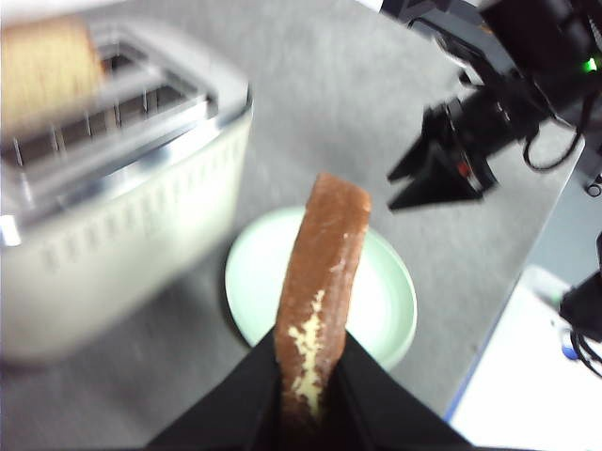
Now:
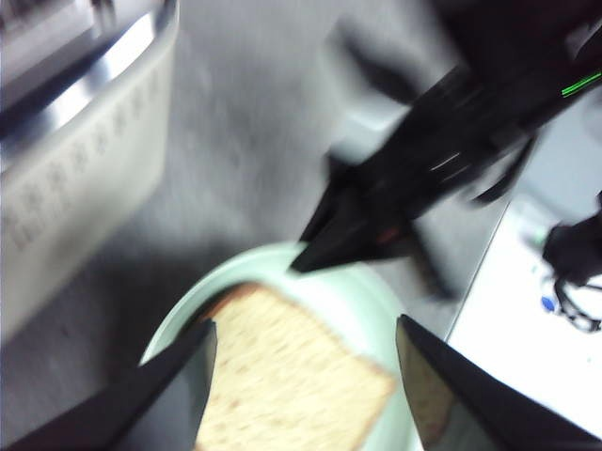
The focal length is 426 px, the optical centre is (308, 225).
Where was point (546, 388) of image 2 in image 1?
[575, 431]
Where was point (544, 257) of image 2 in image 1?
[559, 314]
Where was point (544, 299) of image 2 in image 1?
[563, 347]
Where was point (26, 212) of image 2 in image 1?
[153, 207]
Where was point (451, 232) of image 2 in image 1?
[467, 288]
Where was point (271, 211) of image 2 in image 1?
hidden
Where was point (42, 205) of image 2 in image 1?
[161, 206]
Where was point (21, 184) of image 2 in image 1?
[156, 183]
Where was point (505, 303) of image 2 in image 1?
[525, 350]
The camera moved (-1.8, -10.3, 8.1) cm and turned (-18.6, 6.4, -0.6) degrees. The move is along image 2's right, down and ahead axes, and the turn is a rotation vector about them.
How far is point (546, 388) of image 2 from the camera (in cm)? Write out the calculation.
Same point in image 1: (575, 431)
Lens distortion: small
Corrected for the turn = (575, 431) rotated by (18.6, -6.4, 0.6) degrees = (491, 274)
Parallax in y = 274 - 388 = -114 px
Pixels from centre = 274 - 225 = 49 px
Depth = (focal length * move down - pixels from centre * move ahead) / parallax = (426 * (-10.3) - 49 * 8.1) / (-114) = (-4387.8 - 396.9) / (-114) = -4784.7 / (-114) = 42.0 cm
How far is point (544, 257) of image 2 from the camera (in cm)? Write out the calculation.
Same point in image 1: (559, 314)
Lens distortion: small
Corrected for the turn = (559, 314) rotated by (18.6, -6.4, 0.6) degrees = (495, 175)
Parallax in y = 175 - 257 = -82 px
Pixels from centre = 175 - 225 = -50 px
Depth = (focal length * move down - pixels from centre * move ahead) / parallax = (426 * (-10.3) - (-50) * 8.1) / (-82) = (-4387.8 - (-405)) / (-82) = -3982.8 / (-82) = 48.6 cm
